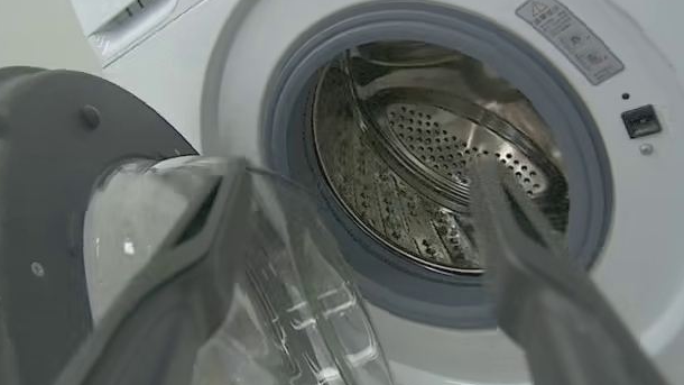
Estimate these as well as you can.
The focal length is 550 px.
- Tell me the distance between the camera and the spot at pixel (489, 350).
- around 23.1 inches
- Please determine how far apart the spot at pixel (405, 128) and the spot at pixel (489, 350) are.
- around 17.9 inches
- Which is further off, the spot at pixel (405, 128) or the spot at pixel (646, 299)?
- the spot at pixel (405, 128)
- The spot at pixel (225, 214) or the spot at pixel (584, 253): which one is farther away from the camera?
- the spot at pixel (584, 253)
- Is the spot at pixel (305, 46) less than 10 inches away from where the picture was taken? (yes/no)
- no
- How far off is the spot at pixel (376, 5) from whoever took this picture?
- around 17.9 inches
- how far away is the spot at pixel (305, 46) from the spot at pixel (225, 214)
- around 17.3 inches
